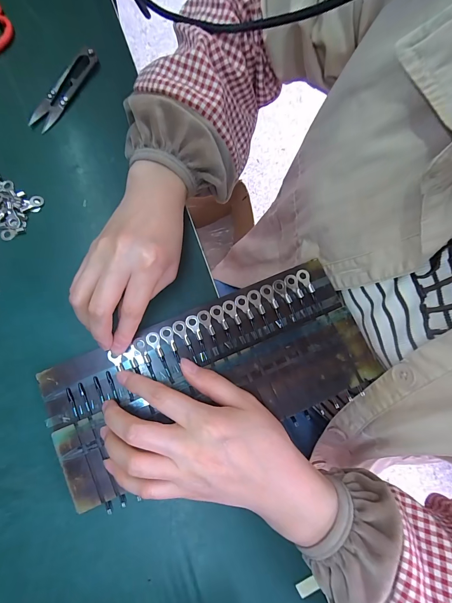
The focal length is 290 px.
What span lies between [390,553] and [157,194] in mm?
298

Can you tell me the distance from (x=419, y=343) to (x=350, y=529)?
0.443 feet

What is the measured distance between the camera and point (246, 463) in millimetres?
190

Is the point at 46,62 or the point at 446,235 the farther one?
the point at 46,62

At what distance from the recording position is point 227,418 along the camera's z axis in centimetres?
19.5

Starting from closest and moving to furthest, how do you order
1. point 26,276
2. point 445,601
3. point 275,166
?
point 445,601 → point 26,276 → point 275,166

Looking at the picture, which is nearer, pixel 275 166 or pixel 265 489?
pixel 265 489

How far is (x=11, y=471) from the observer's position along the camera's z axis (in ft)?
0.658

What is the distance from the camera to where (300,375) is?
25.0 centimetres

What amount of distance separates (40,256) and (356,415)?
1.060 ft

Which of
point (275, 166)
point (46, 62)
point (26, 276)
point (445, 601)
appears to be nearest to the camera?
point (445, 601)

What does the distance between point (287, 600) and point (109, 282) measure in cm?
27.6

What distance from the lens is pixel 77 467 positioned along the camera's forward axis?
201 millimetres

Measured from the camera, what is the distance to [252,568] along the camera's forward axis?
0.211 metres

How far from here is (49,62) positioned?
1.033 ft

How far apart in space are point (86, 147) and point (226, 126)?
13.9 centimetres

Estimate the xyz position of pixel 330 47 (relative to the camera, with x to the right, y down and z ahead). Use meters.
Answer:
(0.073, -0.186, 0.249)

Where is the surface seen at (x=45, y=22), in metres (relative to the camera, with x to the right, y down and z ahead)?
(-0.201, -0.301, 0.322)

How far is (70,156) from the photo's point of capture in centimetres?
28.3

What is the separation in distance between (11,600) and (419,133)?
1.378ft

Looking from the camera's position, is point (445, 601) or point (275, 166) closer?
point (445, 601)

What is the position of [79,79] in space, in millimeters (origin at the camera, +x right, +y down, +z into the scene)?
(-152, -223, 300)

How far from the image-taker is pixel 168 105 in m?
0.244
